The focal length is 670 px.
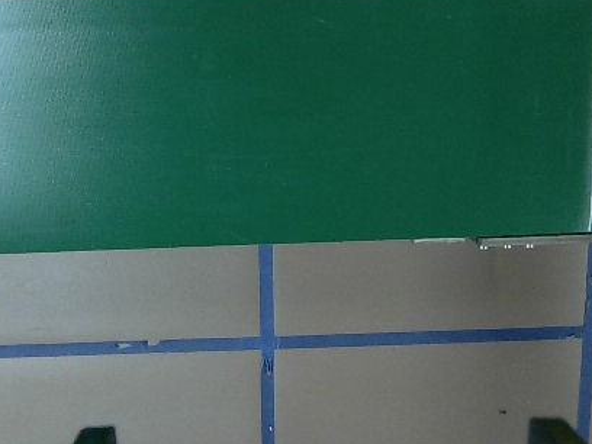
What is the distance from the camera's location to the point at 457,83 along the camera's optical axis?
39.6cm

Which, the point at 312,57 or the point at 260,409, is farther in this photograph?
the point at 260,409

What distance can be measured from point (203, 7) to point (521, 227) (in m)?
0.229

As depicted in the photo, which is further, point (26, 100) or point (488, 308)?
point (488, 308)

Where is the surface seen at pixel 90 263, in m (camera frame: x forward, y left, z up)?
(0.479, 0.147, -0.030)

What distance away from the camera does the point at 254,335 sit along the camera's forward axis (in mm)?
498

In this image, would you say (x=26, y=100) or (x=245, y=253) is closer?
(x=26, y=100)

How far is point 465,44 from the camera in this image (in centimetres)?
39.1

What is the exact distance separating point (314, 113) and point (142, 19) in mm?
112

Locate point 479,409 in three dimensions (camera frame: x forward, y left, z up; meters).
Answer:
(0.521, -0.138, -0.141)

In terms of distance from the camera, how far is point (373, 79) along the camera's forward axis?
393 millimetres

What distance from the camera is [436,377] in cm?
51.3

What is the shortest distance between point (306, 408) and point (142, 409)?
0.123 metres

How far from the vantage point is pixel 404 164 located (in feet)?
1.325

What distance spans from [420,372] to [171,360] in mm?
184

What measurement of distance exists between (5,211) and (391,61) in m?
0.245

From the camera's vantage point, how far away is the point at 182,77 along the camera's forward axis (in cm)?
38.7

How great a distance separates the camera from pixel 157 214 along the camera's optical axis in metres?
0.402

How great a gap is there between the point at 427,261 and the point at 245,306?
5.31 inches

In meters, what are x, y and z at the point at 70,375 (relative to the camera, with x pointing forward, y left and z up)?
(0.498, 0.167, -0.113)

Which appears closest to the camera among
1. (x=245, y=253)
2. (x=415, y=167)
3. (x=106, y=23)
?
(x=106, y=23)

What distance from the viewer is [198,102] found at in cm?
39.0

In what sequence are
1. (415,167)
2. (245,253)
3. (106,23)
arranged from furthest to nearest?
(245,253) > (415,167) > (106,23)
